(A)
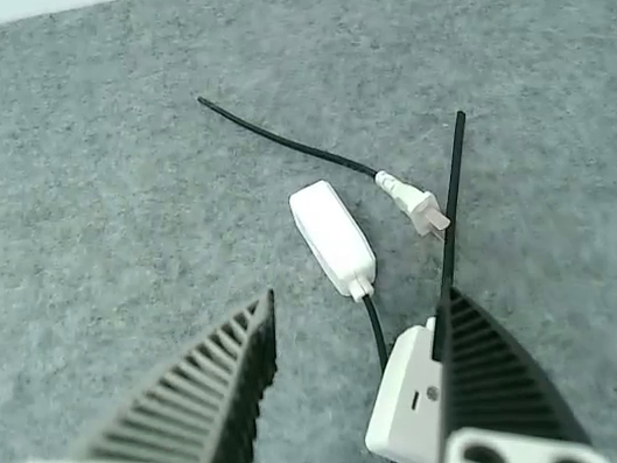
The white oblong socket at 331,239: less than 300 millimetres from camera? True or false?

True.

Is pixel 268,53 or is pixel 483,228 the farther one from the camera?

Pixel 268,53.

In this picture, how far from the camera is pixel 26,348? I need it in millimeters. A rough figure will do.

261 millimetres.

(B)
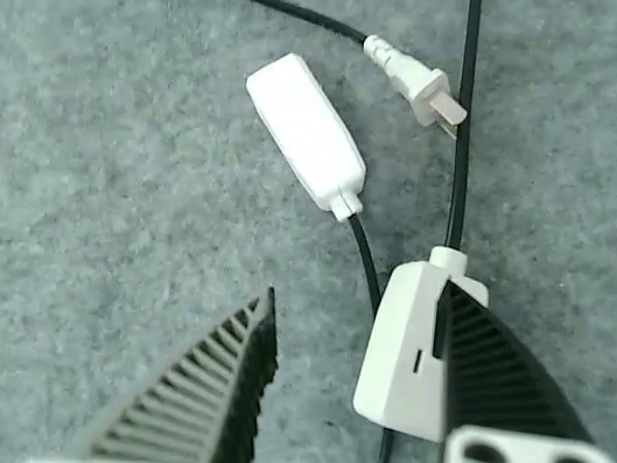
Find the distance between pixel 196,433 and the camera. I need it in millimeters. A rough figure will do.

81 millimetres.

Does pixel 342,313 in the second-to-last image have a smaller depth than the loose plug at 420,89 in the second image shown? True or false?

False.

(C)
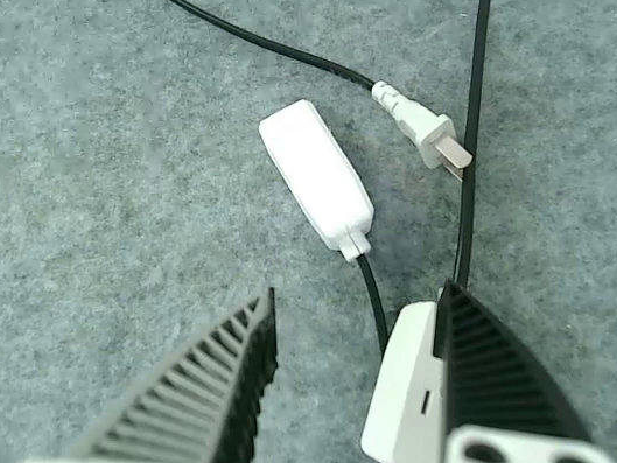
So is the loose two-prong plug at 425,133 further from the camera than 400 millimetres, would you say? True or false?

False.

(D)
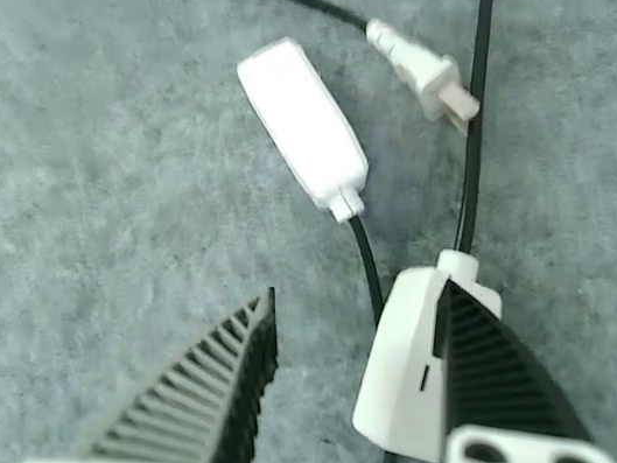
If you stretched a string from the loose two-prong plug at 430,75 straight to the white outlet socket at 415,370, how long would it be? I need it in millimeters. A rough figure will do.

89 millimetres.

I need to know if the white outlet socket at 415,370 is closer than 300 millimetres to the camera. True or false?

True.

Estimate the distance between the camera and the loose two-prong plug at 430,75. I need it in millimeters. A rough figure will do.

161 millimetres.

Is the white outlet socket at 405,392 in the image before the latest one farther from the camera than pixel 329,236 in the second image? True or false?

False.

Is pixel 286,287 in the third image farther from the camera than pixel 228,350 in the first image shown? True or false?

True.

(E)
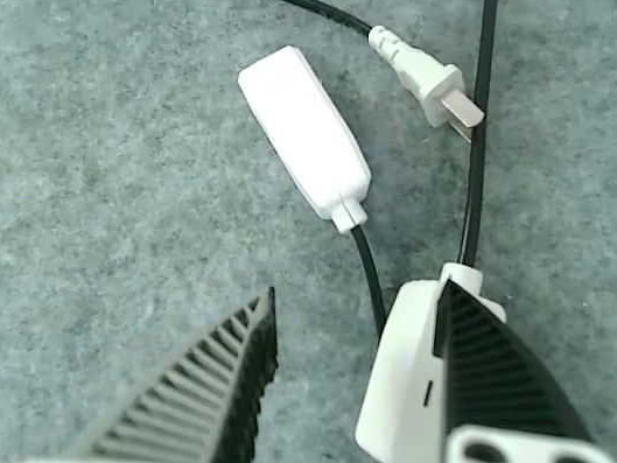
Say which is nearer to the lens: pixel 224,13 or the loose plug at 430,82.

The loose plug at 430,82.

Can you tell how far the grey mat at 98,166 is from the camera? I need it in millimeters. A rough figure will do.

189 millimetres.

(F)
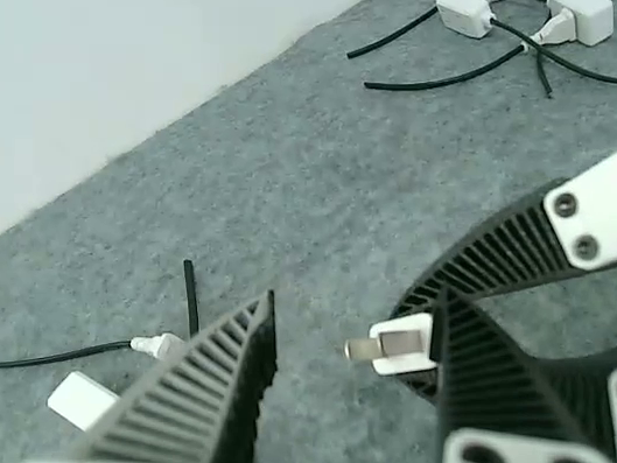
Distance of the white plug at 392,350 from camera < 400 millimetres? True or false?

True.

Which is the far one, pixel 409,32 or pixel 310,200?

Pixel 409,32.

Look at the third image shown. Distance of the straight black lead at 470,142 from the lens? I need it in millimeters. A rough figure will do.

193 millimetres.

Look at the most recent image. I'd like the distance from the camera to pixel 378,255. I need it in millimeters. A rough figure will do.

306 millimetres.

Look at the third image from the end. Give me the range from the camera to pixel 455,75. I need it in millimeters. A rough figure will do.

164 millimetres.

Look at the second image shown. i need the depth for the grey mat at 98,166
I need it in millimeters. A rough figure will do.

207 millimetres.

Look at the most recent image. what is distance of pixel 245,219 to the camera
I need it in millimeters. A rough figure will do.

365 millimetres.

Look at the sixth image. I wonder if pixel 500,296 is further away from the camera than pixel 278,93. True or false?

False.

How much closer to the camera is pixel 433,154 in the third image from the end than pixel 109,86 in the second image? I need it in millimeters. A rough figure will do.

37 millimetres.

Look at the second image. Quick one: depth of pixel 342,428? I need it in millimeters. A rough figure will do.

175 millimetres.

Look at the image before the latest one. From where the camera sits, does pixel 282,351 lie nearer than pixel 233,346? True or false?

False.

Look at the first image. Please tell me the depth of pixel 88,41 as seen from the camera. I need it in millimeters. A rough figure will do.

379 millimetres.

